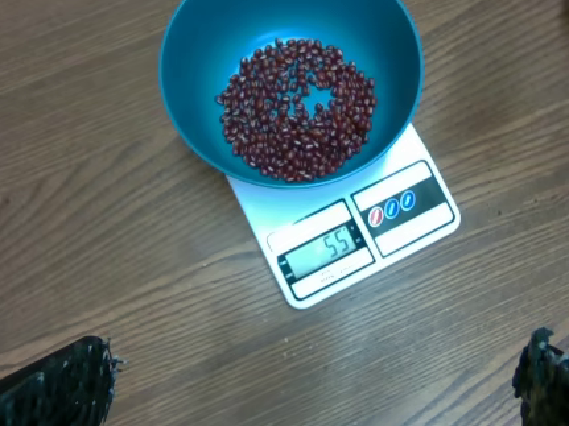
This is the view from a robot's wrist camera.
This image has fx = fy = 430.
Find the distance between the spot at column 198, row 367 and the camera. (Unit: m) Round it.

0.33

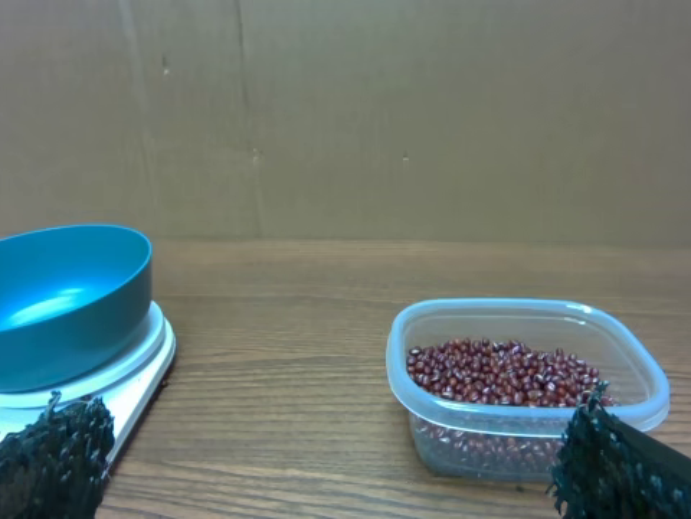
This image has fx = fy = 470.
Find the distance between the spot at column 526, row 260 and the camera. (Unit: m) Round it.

0.57

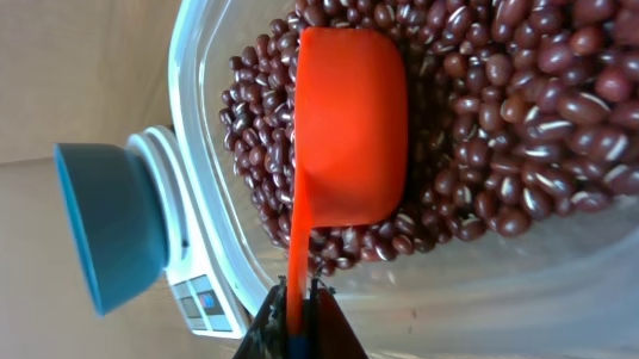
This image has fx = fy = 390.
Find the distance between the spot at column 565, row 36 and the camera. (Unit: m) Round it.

0.08

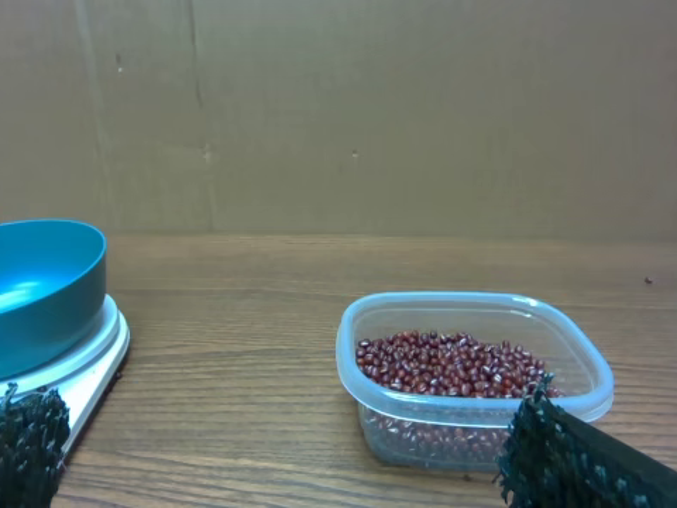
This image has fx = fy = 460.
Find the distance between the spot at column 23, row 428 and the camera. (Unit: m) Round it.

0.07

